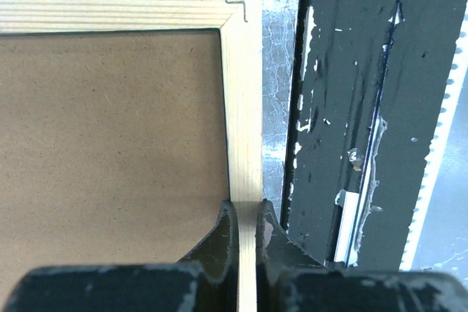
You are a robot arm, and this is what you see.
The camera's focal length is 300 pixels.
<question>Please say if the brown backing board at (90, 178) is on the left or right of the tool.</question>
<answer>Left, I think.</answer>
<question>So how far away from us is the brown backing board in this picture? Round it.</question>
<answer>0.14 m, roughly.</answer>
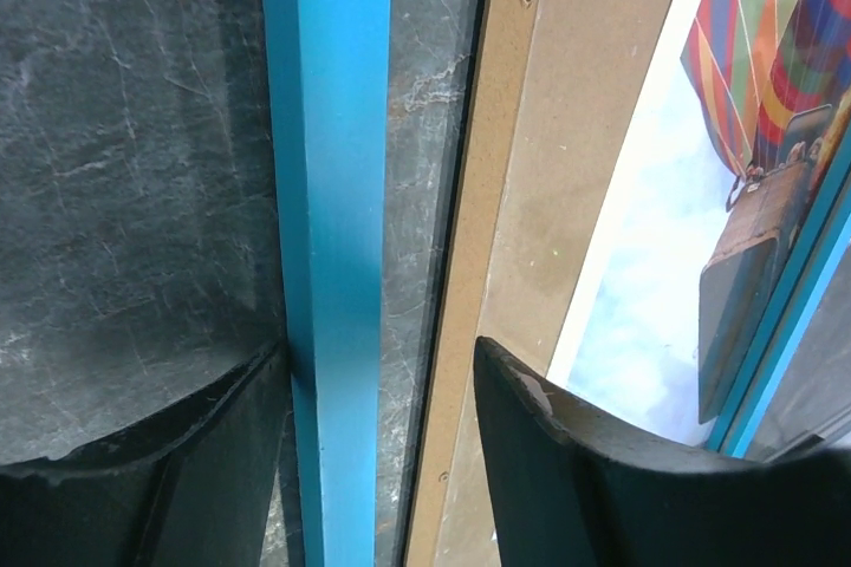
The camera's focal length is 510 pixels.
<question>Please say if the blue bar at (848, 183) is on the left or right of the tool.</question>
<answer>Right, I think.</answer>
<question>So how far away from us is the blue bar at (848, 183) in this picture? Round it.</question>
<answer>0.28 m, roughly.</answer>
